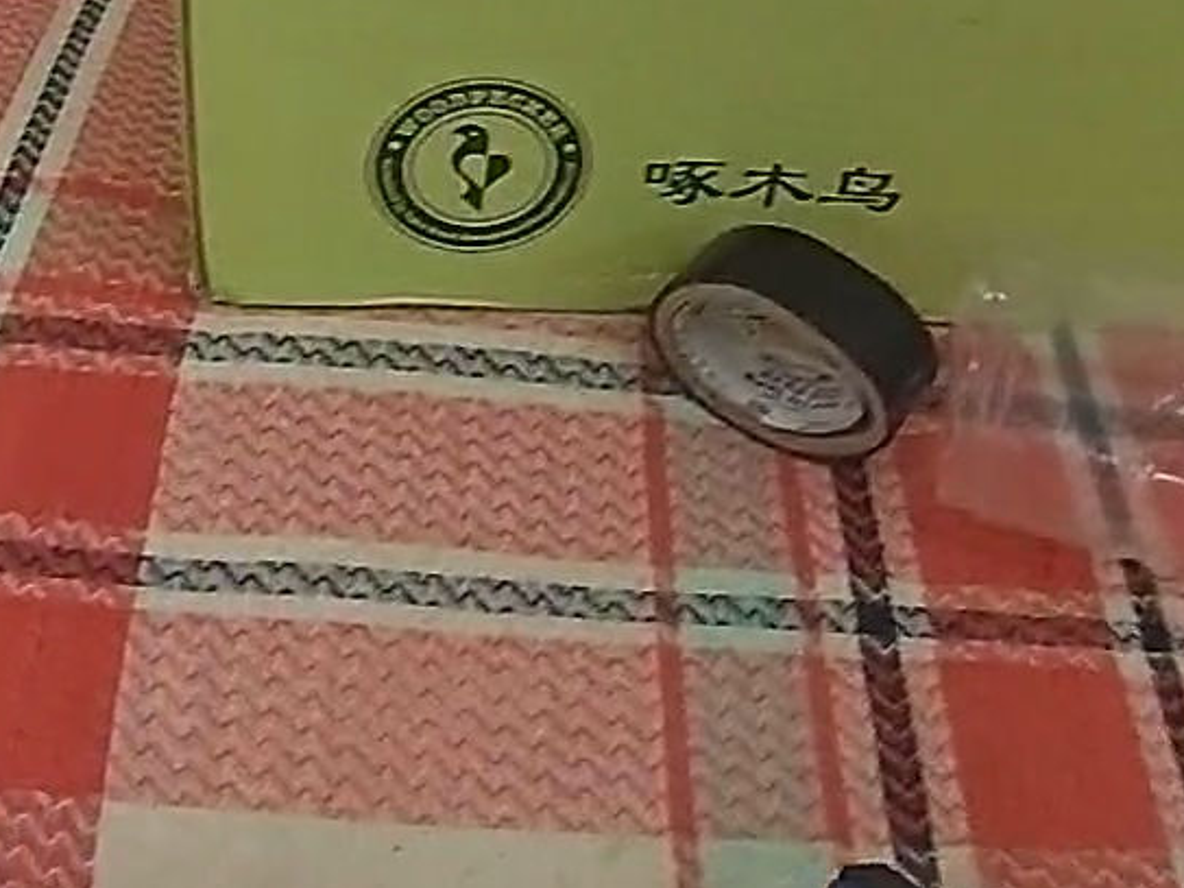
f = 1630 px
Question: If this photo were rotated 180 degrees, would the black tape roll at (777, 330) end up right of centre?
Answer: No

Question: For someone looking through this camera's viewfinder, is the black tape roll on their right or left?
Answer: Right

